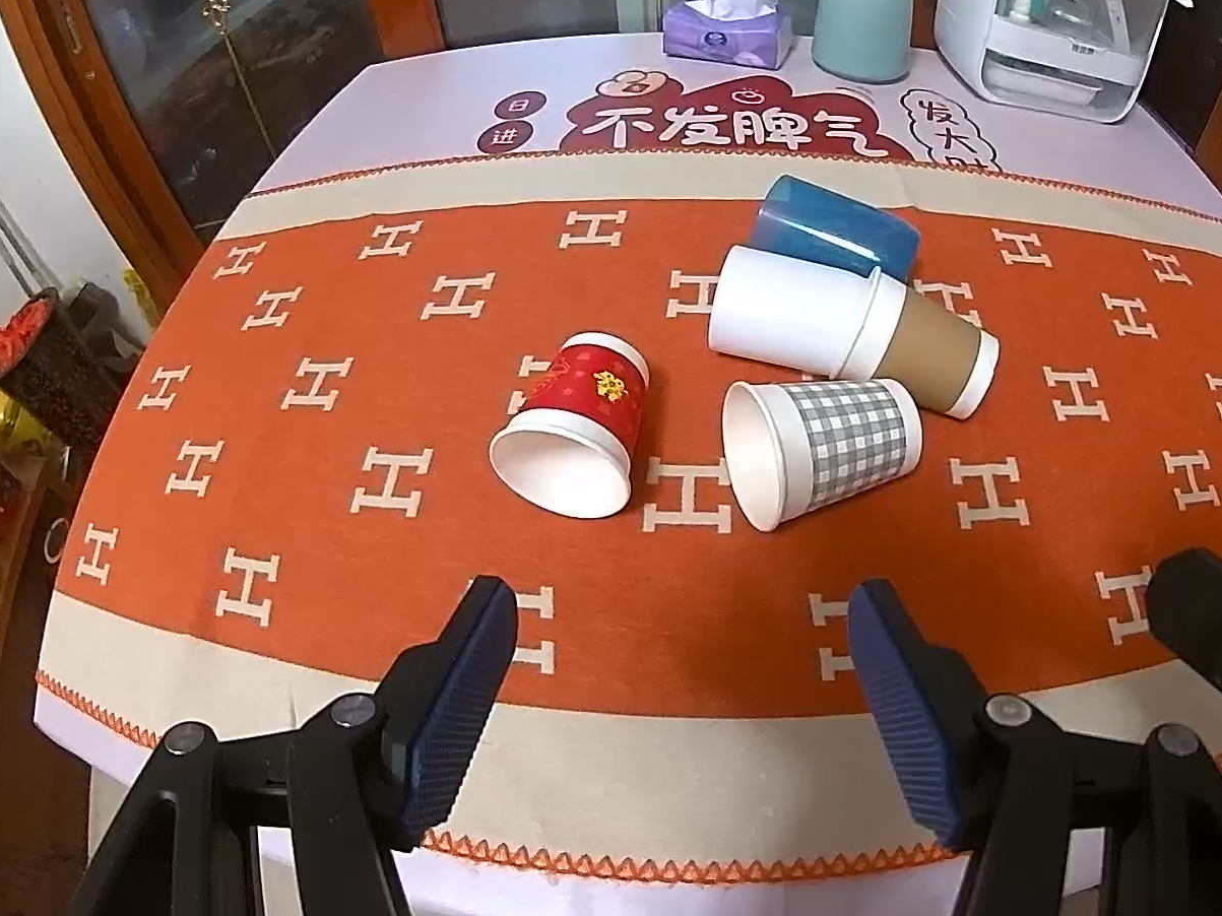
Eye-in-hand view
- For a vector drawn from the blue cup located at 805,220 to the red paper cup located at 562,454 in image coordinates, does its horizontal component point left or right?
A: right
B: left
- B
- To retreat from the blue cup located at 805,220, should a gripper at the image's centre head right or left in the picture?
A: right
B: left
- B
- If objects were handed over in order from the top of the image to the bottom, which of the red paper cup located at 562,454 or the blue cup located at 805,220 would be handed over last?
A: the red paper cup
B: the blue cup
- A
